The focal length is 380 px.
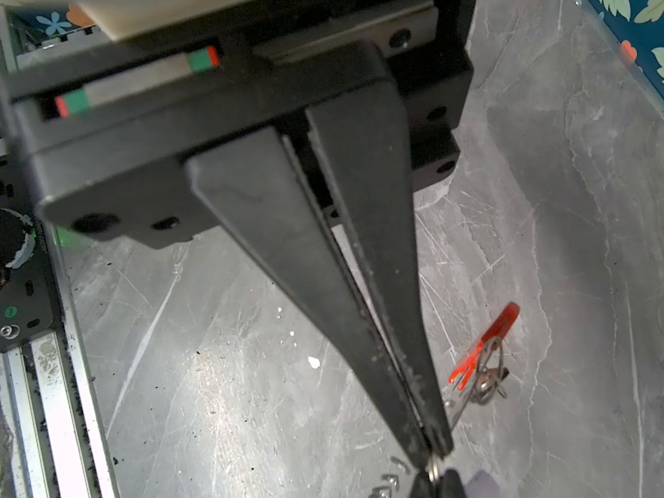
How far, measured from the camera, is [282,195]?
82 mm

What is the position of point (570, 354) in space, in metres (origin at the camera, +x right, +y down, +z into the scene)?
(0.243, 0.101, 0.342)

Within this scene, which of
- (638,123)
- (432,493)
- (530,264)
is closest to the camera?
(432,493)

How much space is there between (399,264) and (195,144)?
44 mm

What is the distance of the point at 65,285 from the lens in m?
0.466

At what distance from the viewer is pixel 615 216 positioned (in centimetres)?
38.1

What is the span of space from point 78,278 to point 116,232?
41.9cm

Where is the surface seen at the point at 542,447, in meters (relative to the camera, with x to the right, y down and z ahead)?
(0.199, 0.179, 0.320)

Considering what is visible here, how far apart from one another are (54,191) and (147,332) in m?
0.383

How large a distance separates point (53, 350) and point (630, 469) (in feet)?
1.842

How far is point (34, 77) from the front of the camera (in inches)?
3.48

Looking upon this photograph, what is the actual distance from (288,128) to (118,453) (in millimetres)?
408

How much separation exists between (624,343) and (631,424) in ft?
0.250

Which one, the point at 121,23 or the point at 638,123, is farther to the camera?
the point at 638,123

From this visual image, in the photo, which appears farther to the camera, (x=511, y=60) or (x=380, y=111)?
(x=511, y=60)

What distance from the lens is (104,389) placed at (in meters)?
0.421

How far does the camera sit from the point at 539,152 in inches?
16.83

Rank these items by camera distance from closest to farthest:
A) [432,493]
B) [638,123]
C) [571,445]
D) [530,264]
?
[432,493] → [571,445] → [530,264] → [638,123]

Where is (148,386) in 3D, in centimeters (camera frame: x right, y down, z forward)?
(-16.5, 12.3, 41.4)

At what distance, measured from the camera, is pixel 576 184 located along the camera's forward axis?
0.405 meters

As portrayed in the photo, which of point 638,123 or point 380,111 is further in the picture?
point 638,123

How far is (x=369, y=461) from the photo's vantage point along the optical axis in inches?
13.76

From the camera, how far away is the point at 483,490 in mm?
319
